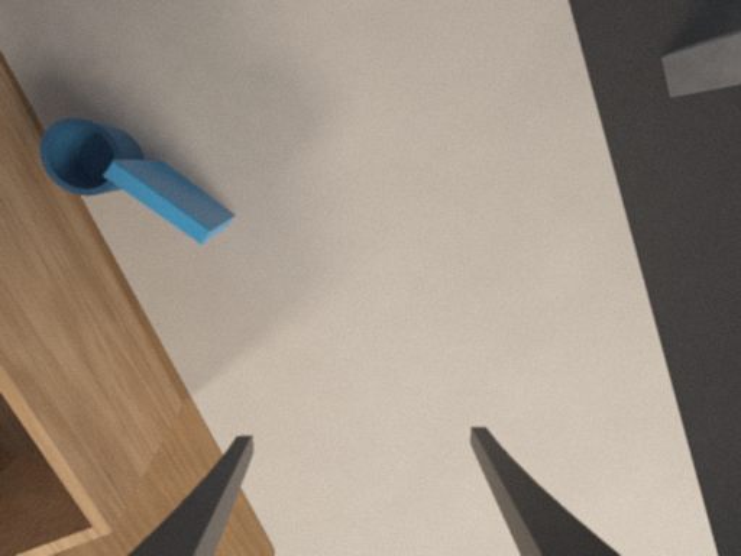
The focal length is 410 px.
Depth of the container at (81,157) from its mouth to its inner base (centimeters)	2.7
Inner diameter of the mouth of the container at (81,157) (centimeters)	2.9
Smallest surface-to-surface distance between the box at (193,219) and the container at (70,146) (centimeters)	0.5
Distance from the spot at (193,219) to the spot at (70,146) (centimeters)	8.9
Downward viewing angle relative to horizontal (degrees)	73
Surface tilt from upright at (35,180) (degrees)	0
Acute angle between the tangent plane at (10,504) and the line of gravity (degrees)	0
